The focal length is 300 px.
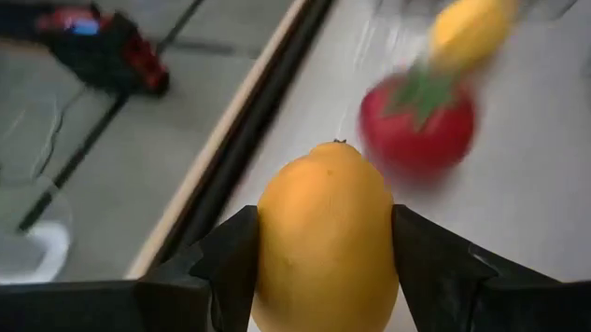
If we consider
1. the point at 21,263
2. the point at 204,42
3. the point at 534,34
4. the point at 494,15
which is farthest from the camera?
the point at 204,42

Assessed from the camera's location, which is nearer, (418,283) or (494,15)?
(418,283)

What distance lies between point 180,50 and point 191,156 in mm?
750

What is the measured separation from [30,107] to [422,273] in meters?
2.29

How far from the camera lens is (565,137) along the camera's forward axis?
199 millimetres

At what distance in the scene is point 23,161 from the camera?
151.1cm

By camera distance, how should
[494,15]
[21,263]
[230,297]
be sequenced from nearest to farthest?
[230,297], [494,15], [21,263]

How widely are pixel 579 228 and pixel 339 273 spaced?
0.17 meters

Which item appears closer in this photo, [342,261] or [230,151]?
[342,261]

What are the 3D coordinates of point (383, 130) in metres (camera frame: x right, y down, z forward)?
(0.047, -0.019, 0.163)

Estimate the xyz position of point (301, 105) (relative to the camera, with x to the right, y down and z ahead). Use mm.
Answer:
(5, -50, 254)

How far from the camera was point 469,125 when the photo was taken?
0.509 feet

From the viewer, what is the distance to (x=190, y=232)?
0.20 meters

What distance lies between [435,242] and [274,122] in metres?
0.19

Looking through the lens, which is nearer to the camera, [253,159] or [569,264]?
[569,264]

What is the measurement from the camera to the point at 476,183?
19.4 centimetres

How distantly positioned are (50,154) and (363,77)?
70.29 inches

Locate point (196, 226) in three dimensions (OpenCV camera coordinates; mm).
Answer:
(-66, 40, 201)

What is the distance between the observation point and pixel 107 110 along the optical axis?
1.58 meters

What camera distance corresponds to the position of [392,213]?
101mm

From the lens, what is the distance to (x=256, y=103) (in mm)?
248

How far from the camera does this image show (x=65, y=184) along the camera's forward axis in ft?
4.55

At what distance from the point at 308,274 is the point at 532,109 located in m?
0.22
